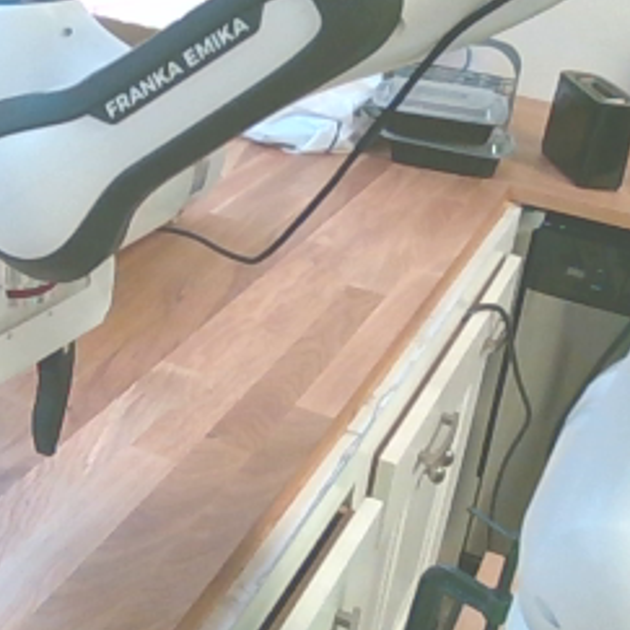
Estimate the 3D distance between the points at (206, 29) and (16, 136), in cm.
11.2
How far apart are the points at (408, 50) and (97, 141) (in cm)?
15.5
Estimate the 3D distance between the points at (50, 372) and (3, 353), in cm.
8.2
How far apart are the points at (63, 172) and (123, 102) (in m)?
0.047
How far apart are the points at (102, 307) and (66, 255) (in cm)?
25.9
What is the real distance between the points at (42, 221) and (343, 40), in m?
0.174
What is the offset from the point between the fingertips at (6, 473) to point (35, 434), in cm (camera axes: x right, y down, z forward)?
1.5, -2.5, 3.0
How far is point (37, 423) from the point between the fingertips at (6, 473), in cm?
4.5
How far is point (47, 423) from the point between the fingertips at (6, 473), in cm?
4.8
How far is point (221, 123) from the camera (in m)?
0.484
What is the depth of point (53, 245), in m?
0.521
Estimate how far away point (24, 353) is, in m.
0.710
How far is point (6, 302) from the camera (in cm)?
67.4
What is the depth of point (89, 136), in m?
0.502
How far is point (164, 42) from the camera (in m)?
0.482
